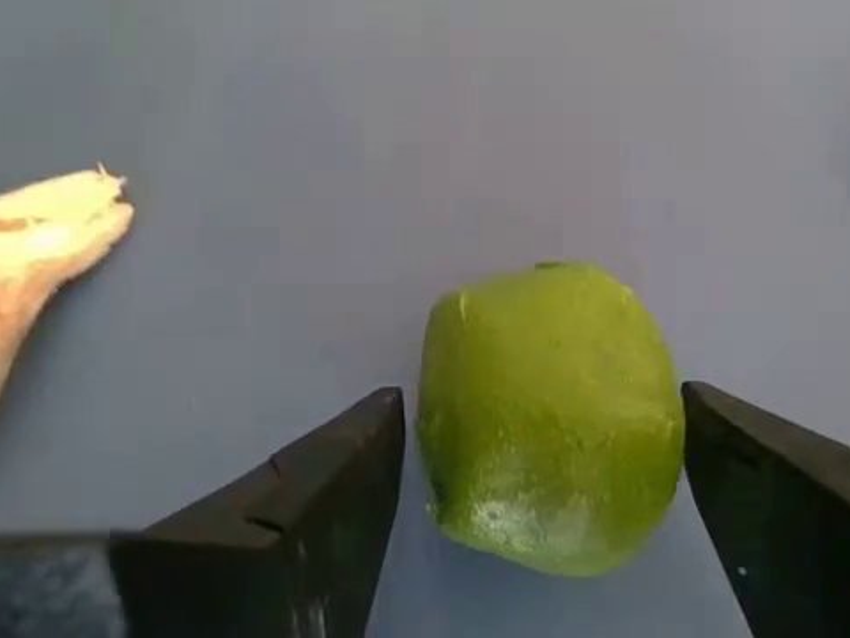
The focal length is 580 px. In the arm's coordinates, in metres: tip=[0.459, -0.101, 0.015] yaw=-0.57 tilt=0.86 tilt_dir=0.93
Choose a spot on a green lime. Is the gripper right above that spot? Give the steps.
Green lime: at (551, 417)
Going straight down, the gripper lands at: (533, 416)
Offset right in the image ≈ -0.001 m
Offset up in the image ≈ -0.008 m
Image right, in the arm's axes = (cos(yaw), sin(yaw)) = (cos(-0.57), sin(-0.57)) = (0.842, -0.540)
Image up, in the arm's axes = (-sin(yaw), cos(yaw)) = (0.540, 0.842)
Move = offset right × image right + offset up × image up = -0.001 × (0.842, -0.540) + (-0.008) × (0.540, 0.842) = (-0.005, -0.006) m
Goal = tip + move = (0.459, -0.101) + (-0.005, -0.006) = (0.454, -0.107) m
Length of the move = √((-0.005)² + (-0.006)²) = 0.008 m
Lined up (within 0.02 m)? 0.008 < 0.02, so yes
